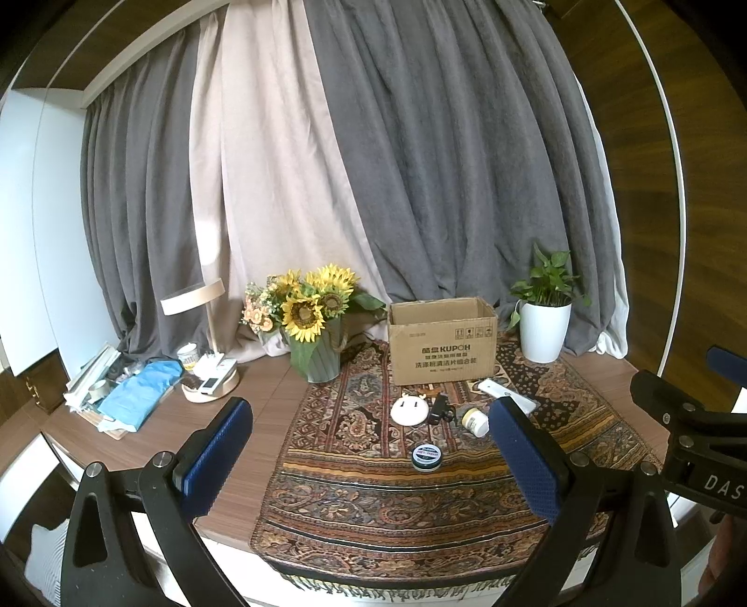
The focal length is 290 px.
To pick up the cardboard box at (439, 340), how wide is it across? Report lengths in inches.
Roughly 8.9 inches.
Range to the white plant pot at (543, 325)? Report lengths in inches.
Roughly 22.6 inches.
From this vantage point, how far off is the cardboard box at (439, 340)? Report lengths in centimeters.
Roughly 57.3 centimeters.
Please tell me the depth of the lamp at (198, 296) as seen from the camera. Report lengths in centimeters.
Roughly 56.9 centimeters.
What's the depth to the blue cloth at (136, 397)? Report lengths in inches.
Roughly 23.8 inches.
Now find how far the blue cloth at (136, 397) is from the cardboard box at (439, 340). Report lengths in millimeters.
Roughly 841 millimeters.
